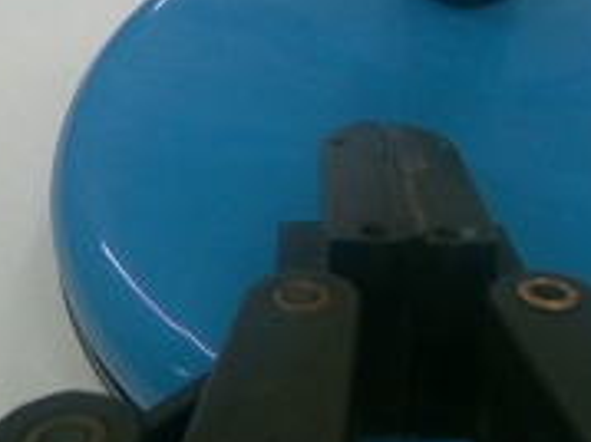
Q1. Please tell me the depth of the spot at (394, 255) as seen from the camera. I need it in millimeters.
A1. Roughly 81 millimeters from the viewpoint.

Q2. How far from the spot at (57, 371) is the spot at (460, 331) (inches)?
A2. They're about 3.1 inches apart.

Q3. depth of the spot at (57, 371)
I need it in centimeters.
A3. Roughly 13.1 centimeters from the viewpoint.

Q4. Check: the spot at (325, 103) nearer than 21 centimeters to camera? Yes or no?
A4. Yes

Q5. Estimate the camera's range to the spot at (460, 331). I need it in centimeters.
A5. Roughly 8.2 centimeters from the viewpoint.

